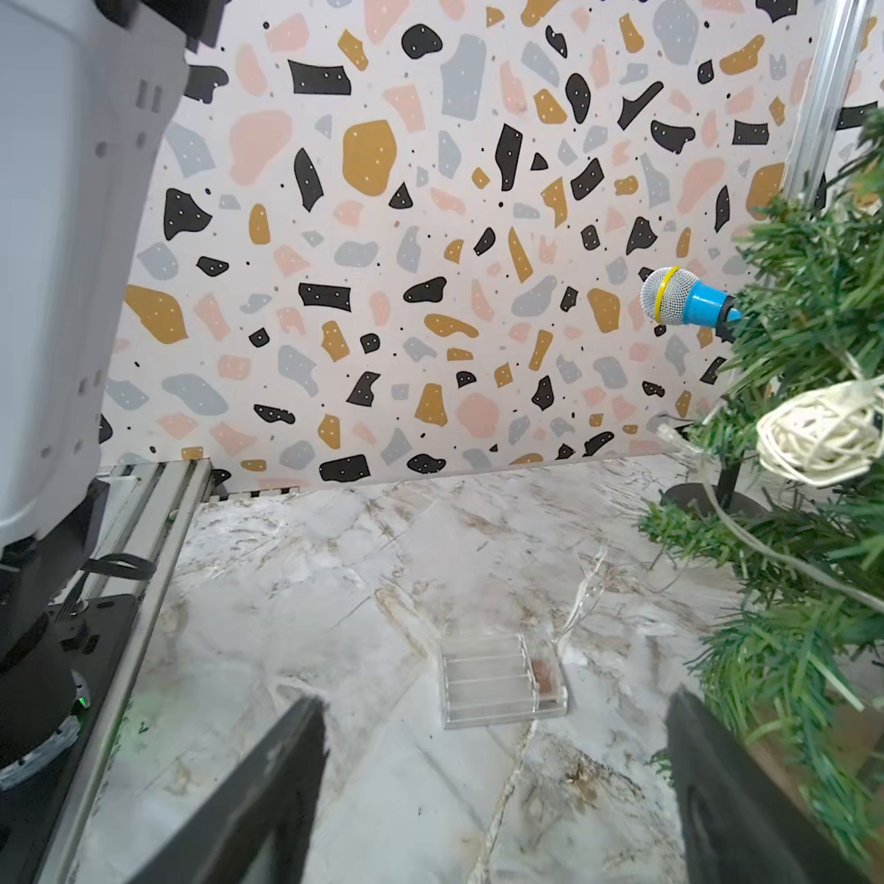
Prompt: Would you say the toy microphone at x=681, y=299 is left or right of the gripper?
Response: right

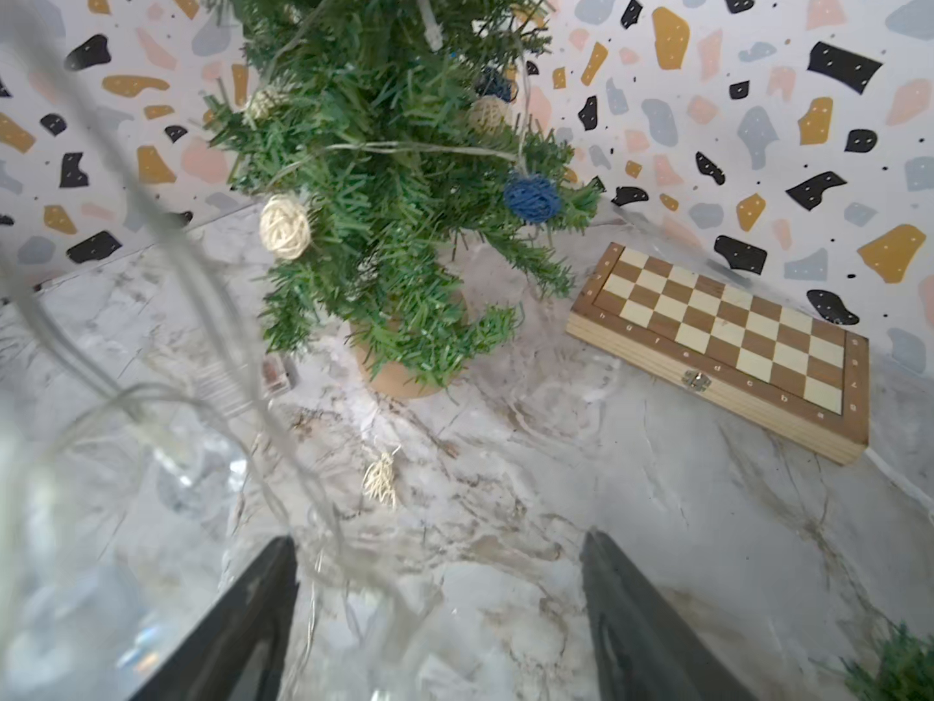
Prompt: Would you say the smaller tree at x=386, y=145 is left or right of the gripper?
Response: left

